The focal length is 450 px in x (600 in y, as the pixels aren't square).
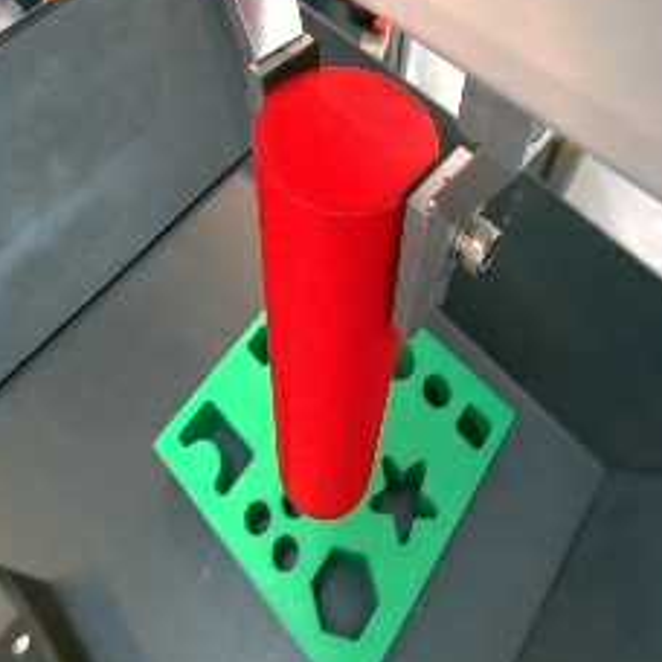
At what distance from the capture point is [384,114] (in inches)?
5.34

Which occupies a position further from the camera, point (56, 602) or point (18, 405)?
point (18, 405)

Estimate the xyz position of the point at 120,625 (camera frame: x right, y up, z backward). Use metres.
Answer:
(-0.183, -0.192, -0.390)

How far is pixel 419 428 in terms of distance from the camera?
15.88 inches

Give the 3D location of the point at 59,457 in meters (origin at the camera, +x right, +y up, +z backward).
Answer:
(-0.270, -0.094, -0.446)

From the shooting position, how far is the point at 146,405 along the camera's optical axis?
1.530ft

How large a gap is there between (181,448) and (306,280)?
30.5 centimetres

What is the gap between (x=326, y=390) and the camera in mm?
163

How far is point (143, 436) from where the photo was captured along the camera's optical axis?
45.3 cm

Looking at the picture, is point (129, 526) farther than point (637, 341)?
Yes

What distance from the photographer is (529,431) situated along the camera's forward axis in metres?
0.454

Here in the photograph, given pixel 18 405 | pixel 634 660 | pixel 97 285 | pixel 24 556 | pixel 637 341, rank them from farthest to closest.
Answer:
pixel 97 285 → pixel 18 405 → pixel 24 556 → pixel 637 341 → pixel 634 660

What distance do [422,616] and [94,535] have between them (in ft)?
0.996

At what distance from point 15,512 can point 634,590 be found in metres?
0.543

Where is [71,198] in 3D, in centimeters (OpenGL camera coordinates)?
(-28.6, 10.9, -49.3)

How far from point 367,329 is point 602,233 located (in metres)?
0.304

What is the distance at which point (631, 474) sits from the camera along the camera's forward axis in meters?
0.416

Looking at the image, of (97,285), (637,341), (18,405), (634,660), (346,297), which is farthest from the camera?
(97,285)

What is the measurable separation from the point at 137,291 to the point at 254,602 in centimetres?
28.9

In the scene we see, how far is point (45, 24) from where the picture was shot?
0.477 m

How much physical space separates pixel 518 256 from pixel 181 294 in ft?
1.176

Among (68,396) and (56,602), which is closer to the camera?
(56,602)

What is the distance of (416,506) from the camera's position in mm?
408
